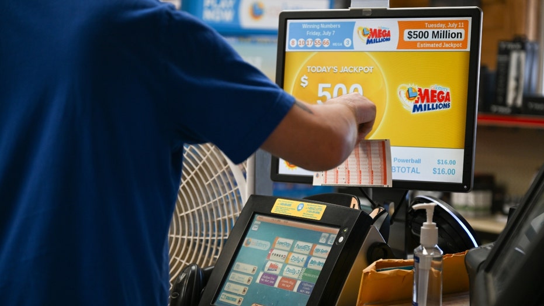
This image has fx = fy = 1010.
[request] Before I pick it up, is the lottery display monitor seen at (393, 81) wider than 0.9 m? Return a boolean.
[reply] False
[request] Judging by the image, how wide do you think the white paper slip is, in metres?
[reply] 0.07
